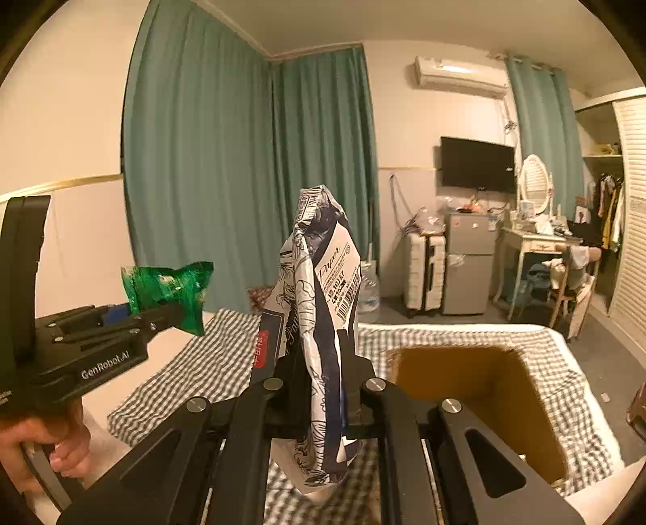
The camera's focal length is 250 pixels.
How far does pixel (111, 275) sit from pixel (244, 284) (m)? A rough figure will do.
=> 1.0 m
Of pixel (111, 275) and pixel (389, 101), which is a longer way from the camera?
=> Pixel (389, 101)
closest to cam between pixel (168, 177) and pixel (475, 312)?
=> Pixel (168, 177)
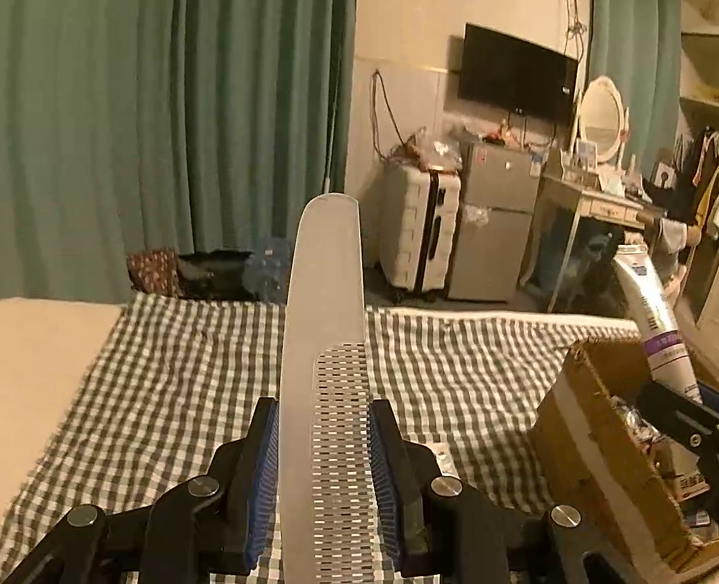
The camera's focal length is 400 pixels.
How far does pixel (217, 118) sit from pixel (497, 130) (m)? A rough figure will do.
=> 1.5 m
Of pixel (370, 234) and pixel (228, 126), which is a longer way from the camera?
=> Pixel (370, 234)
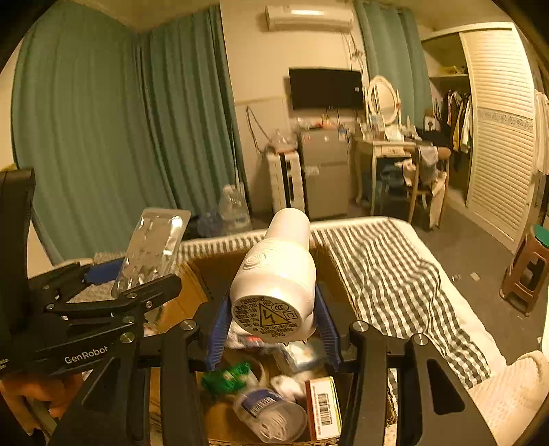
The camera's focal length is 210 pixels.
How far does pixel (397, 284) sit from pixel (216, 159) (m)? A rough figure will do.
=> 2.0 m
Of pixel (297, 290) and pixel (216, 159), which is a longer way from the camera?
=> Pixel (216, 159)
